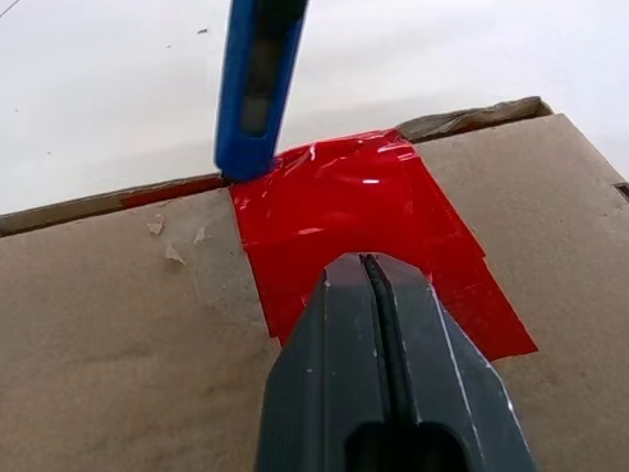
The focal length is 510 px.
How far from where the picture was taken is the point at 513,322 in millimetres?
97

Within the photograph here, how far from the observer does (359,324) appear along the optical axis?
0.07m

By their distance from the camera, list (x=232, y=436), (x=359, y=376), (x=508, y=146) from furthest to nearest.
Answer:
(x=508, y=146), (x=232, y=436), (x=359, y=376)

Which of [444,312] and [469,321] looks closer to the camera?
[444,312]

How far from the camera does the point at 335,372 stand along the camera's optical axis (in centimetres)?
6.1

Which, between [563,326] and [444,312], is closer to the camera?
[444,312]

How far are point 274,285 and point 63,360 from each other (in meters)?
0.04

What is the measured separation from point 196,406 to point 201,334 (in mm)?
14

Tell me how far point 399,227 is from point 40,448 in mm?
79

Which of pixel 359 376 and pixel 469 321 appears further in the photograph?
pixel 469 321

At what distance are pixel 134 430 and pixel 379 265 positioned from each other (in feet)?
0.17

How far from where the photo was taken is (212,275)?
0.11 metres

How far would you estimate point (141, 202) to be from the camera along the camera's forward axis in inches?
4.69

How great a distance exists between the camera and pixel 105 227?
11.4 centimetres

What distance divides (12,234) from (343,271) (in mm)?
84

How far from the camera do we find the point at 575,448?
0.268 ft

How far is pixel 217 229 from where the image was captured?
0.367 feet

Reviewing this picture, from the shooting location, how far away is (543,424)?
85 mm

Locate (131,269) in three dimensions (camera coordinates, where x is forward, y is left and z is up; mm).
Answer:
(107, 39, -7)

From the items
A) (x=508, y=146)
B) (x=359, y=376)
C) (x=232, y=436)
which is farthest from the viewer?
(x=508, y=146)

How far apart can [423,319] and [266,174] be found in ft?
0.19

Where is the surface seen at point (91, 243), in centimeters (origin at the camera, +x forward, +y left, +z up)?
(11.1, 4.9, -0.2)

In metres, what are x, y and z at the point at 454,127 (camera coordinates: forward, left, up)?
(0.132, -0.037, 0.029)
